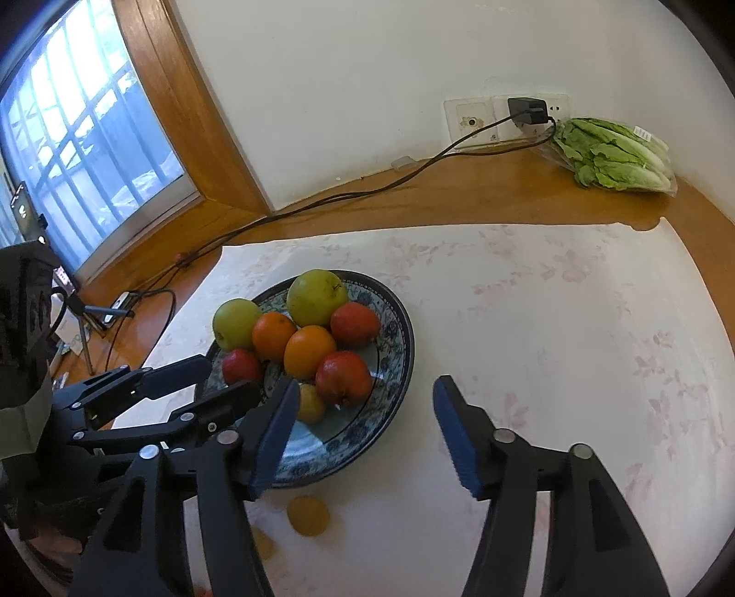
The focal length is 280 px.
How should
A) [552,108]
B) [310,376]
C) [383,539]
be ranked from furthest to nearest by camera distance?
[552,108], [310,376], [383,539]

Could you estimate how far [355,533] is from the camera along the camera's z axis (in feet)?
0.379

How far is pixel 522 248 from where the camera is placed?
21.6cm

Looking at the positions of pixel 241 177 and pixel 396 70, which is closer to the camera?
pixel 396 70

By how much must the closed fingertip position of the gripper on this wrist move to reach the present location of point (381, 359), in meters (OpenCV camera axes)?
(0.008, -0.004, 0.050)

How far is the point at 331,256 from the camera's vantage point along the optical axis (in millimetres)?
292

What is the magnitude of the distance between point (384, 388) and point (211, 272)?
13.09 inches

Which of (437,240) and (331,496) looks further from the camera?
(437,240)

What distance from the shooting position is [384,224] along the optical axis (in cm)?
31.6

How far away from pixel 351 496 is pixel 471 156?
460mm

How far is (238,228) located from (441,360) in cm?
42.3

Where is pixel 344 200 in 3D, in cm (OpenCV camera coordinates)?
(-3.5, -15.7, 39.4)

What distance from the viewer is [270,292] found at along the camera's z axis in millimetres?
245

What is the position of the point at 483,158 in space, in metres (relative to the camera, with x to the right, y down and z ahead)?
(0.178, -0.231, 0.369)

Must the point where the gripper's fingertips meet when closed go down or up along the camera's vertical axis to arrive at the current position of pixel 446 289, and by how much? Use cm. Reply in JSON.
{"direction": "up", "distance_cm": 5.1}

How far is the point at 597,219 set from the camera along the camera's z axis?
0.715 ft

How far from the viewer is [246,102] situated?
1.031ft

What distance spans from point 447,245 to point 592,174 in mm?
252

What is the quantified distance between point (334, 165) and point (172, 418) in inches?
16.77

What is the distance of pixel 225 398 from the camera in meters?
0.126

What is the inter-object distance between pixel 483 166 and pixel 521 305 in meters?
0.271

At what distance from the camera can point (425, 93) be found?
0.344 metres

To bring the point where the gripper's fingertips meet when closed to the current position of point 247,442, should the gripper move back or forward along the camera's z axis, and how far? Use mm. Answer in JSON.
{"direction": "back", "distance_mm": 58}

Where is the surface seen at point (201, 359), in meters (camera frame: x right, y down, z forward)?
(-0.115, 0.035, 0.170)

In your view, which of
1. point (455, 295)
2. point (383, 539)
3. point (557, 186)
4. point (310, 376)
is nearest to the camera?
point (383, 539)

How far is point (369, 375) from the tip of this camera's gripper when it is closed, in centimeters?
2.7

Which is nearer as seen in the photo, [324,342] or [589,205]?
[324,342]
